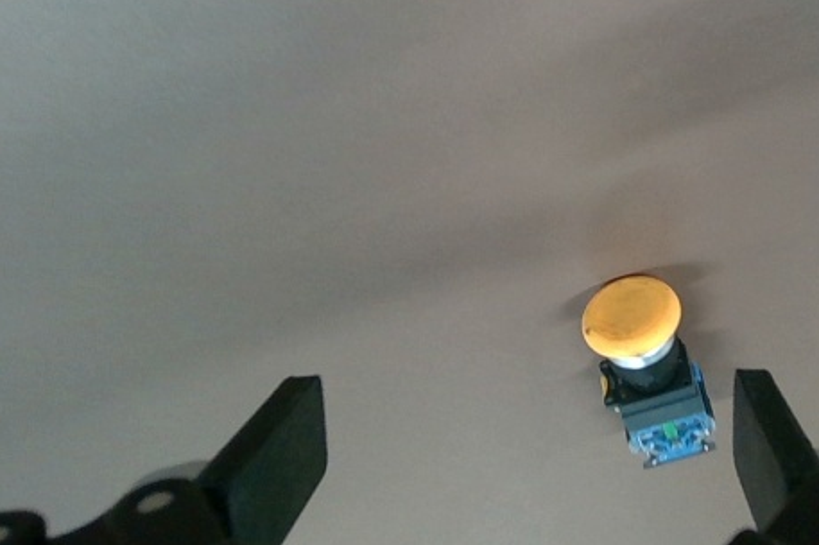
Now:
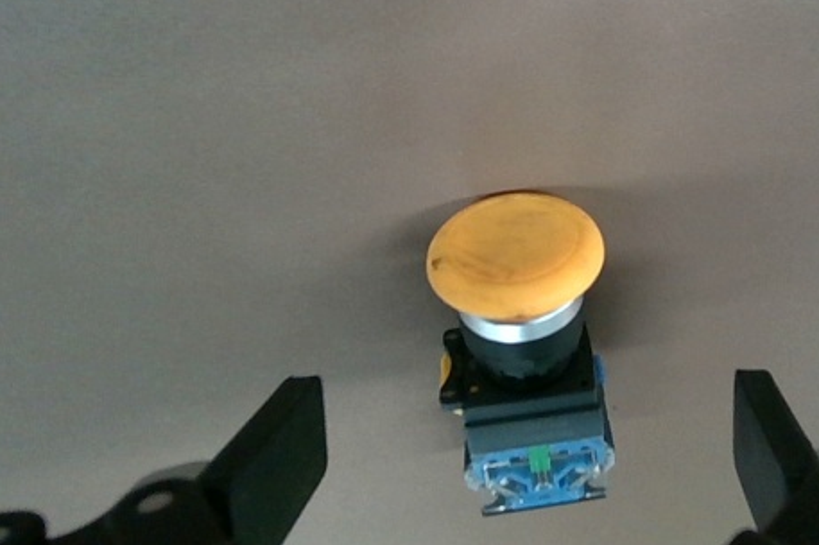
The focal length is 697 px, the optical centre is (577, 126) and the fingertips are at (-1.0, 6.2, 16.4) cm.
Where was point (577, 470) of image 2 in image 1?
[695, 434]
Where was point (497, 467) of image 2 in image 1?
[646, 438]
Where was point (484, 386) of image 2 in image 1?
[628, 393]
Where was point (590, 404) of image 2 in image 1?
[692, 394]
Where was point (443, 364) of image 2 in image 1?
[603, 383]
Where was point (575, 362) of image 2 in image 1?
[678, 371]
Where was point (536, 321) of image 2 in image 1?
[648, 355]
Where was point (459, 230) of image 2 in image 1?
[596, 308]
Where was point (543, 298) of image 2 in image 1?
[649, 342]
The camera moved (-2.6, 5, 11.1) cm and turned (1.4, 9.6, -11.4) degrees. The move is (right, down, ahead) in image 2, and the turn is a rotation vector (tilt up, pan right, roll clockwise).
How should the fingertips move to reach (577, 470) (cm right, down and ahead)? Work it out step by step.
Same point in image 1: (695, 434)
Lens distortion: small
With the camera's turn undone = (695, 434) rotated by (-1.4, -9.6, 11.4) degrees = (514, 458)
Parallax in x = 514 - 577 = -63 px
Pixels from centre = 514 - 577 = -63 px
Depth = (focal length * move right - pixels from centre * move ahead) / parallax = (697 * (-2.6) - (-63) * 11.1) / (-63) = (-1812.2 - (-699.3)) / (-63) = -1112.9 / (-63) = 17.7 cm
Right of the camera = (x - centre x) * depth / focal length = (577 - 577) * 17.7 / 697 = 0.0 cm
Down from the camera = (y - centre y) * depth / focal length = (470 - 126) * 17.7 / 697 = 8.7 cm
From the fingertips = (right, down, depth) - fingertips = (0.0, 8.7, 17.7) - (-1.0, 6.2, 16.4) = (1.0, 2.5, 1.3) cm
Would closing now pinch that exact spot? no
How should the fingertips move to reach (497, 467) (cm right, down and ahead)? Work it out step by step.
Same point in image 1: (646, 438)
Lens distortion: small
With the camera's turn undone = (646, 438) rotated by (-1.4, -9.6, 11.4) degrees = (464, 456)
Parallax in x = 464 - 497 = -33 px
Pixels from centre = 464 - 577 = -113 px
Depth = (focal length * move right - pixels from centre * move ahead) / parallax = (697 * (-2.6) - (-113) * 11.1) / (-33) = (-1812.2 - (-1254.3)) / (-33) = -557.9 / (-33) = 16.9 cm
Right of the camera = (x - centre x) * depth / focal length = (497 - 577) * 16.9 / 697 = -1.9 cm
Down from the camera = (y - centre y) * depth / focal length = (467 - 126) * 16.9 / 697 = 8.3 cm
From the fingertips = (right, down, depth) - fingertips = (-1.9, 8.3, 16.9) - (-1.0, 6.2, 16.4) = (-0.9, 2.1, 0.5) cm
Would closing now pinch that exact spot? no
